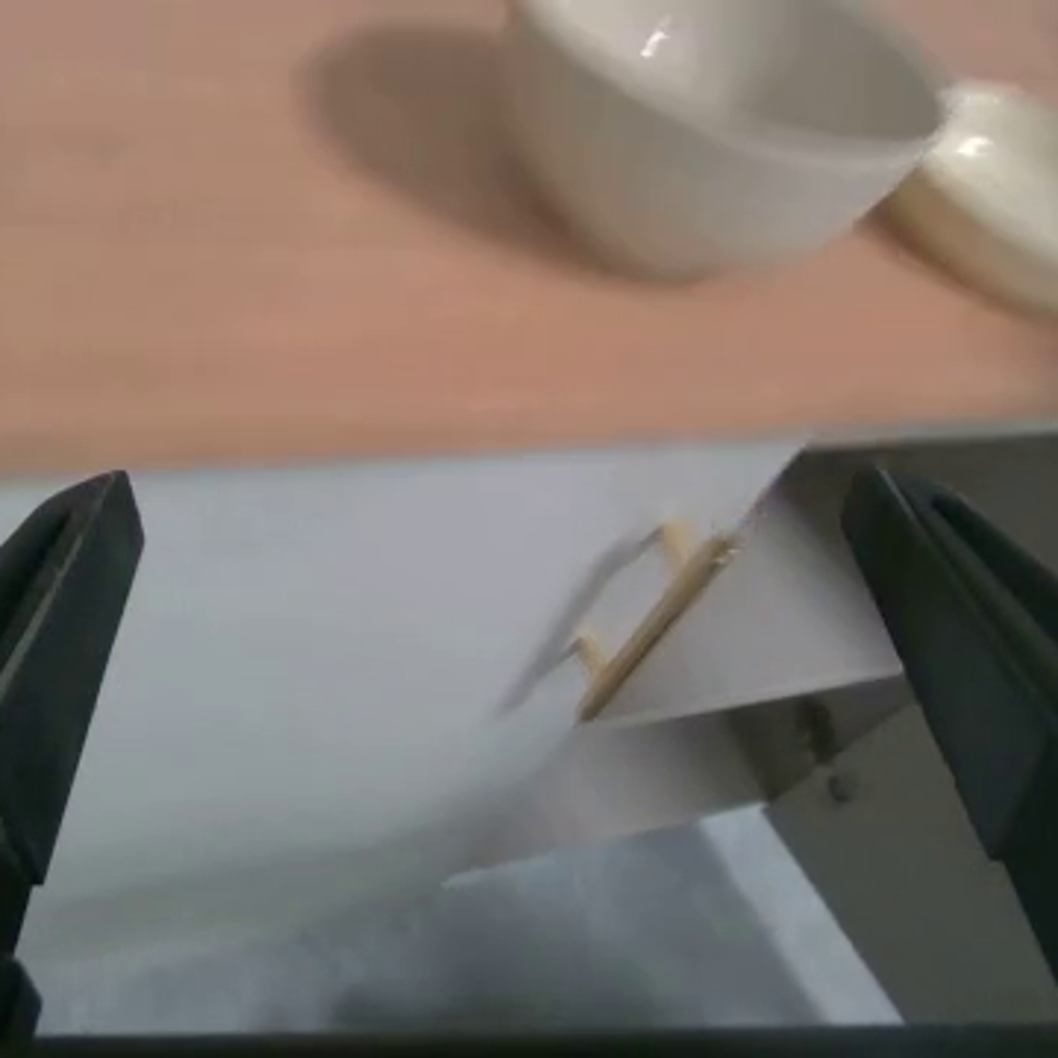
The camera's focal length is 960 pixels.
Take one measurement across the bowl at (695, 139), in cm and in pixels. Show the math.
Physical span ≈ 12.9 cm
Edge pixels: (518, 139), (930, 139)
Apparent span = 930 − 518 = 412 px
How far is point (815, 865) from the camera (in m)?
0.951
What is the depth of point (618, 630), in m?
0.468
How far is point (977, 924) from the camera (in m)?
0.804
